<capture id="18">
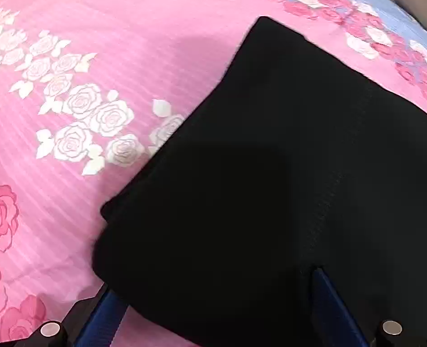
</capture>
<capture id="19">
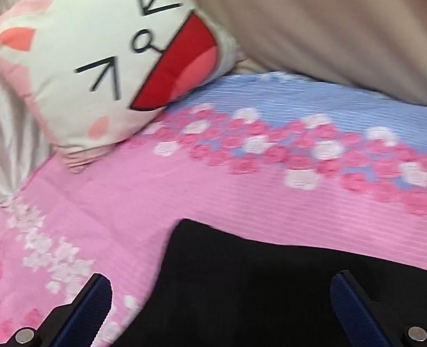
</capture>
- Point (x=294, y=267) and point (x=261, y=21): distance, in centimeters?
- 35.7 centimeters
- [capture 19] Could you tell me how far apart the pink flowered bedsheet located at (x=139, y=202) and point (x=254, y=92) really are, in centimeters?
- 26.0 centimeters
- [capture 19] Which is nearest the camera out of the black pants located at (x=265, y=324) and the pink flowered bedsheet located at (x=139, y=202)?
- the black pants
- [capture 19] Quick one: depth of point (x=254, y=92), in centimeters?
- 44.4 centimeters
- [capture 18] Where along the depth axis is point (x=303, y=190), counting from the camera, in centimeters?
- 11.8 centimeters
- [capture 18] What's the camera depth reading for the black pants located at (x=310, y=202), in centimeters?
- 11.7 centimeters
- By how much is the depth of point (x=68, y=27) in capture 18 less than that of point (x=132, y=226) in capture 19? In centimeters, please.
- 10.1 centimeters
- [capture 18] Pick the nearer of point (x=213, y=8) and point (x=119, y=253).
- point (x=119, y=253)
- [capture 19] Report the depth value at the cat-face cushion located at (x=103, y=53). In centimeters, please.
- 35.1 centimeters
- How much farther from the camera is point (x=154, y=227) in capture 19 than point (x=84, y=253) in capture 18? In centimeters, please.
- 16.4 centimeters
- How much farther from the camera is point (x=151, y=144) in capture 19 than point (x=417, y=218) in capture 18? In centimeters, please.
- 29.0 centimeters
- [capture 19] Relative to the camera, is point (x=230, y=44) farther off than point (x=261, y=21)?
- yes
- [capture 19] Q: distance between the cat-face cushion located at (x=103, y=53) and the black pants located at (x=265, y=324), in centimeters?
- 38.4 centimeters
